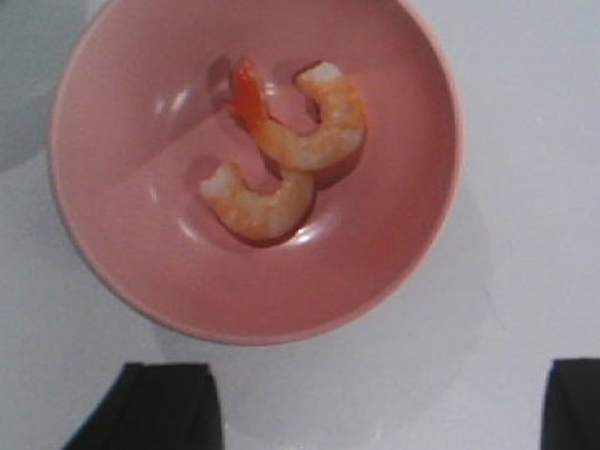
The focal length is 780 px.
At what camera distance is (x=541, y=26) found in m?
0.325

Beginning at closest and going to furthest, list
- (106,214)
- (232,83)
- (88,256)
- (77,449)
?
(77,449)
(88,256)
(106,214)
(232,83)

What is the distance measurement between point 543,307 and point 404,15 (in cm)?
13.1

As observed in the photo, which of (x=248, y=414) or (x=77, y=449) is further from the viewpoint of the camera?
(x=248, y=414)

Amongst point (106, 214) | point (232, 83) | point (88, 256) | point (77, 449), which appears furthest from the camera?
point (232, 83)

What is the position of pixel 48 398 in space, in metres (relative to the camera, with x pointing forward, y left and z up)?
(0.315, 0.096, -0.066)

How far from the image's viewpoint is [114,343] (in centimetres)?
31.7

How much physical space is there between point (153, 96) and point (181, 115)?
14mm

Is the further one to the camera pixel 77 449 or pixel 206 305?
pixel 206 305

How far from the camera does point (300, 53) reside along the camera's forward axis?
0.305 meters

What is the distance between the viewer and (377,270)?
10.56 inches

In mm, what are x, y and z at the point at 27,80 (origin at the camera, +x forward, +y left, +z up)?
(329, 109, 59)

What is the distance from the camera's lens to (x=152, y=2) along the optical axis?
27.4cm

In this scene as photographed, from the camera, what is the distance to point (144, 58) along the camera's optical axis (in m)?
0.285

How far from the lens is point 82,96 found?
0.884 ft

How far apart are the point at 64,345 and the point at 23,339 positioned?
0.052ft

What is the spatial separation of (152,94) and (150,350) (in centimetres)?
9.9

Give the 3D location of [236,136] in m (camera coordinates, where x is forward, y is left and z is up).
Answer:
(0.310, 0.025, 0.035)

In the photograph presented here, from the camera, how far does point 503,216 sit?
1.042 ft

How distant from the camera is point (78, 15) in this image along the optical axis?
331 millimetres

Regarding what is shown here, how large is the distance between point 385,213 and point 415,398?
0.252ft

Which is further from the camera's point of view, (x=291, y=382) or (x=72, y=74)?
(x=291, y=382)

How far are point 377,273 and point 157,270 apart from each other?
7.7 centimetres
